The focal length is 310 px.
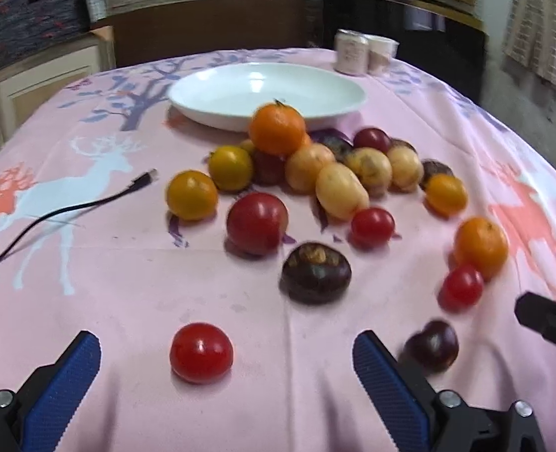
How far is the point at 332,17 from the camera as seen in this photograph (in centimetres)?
263.2

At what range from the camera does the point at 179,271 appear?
0.19 metres

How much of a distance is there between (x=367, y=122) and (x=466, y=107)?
0.923 feet

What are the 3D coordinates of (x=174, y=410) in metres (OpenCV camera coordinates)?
(-0.048, 0.090, 0.123)

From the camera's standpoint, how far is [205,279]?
18.6 centimetres

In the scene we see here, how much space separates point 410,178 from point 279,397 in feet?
0.68

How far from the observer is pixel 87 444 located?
3.92 inches

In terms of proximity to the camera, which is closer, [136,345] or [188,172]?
[136,345]

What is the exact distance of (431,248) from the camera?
218 millimetres

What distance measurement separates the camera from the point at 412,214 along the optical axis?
0.25m

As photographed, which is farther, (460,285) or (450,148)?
(450,148)

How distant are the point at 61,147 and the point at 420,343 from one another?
1.343ft

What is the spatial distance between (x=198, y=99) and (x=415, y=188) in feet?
0.97

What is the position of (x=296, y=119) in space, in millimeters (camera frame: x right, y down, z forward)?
(17, -84, 233)

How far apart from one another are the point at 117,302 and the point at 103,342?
0.096 ft

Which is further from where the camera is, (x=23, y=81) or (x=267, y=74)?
(x=23, y=81)

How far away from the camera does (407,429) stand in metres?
0.07

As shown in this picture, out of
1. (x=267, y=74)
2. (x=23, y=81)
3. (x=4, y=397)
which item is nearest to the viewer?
(x=4, y=397)

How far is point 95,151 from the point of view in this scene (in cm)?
29.8

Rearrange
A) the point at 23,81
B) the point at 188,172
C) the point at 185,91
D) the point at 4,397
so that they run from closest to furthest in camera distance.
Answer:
the point at 4,397 < the point at 188,172 < the point at 185,91 < the point at 23,81

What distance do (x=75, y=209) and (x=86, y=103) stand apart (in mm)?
337

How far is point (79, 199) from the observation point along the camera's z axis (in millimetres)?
236

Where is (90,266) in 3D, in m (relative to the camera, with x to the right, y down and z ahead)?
(-0.129, 0.027, 0.183)
